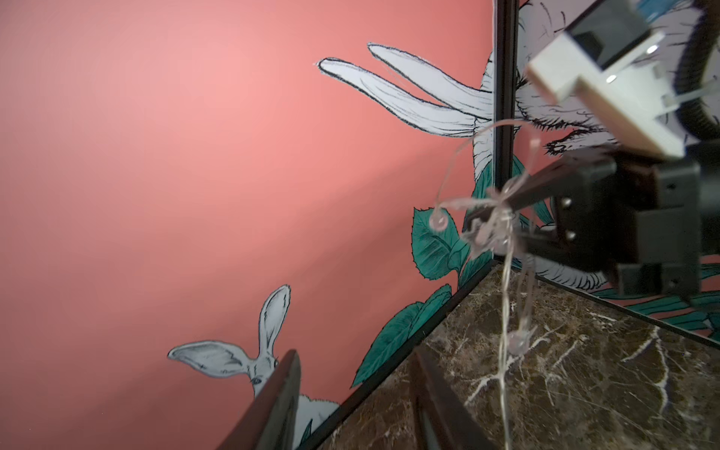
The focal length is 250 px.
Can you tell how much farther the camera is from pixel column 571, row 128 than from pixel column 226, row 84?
0.22 metres.
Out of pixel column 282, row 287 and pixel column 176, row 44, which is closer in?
Pixel column 176, row 44.
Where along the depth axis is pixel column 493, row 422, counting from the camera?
0.41 metres.
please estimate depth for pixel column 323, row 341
0.46 metres.
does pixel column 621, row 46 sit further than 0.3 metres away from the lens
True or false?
False.
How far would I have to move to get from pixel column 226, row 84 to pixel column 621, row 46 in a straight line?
0.34 metres.
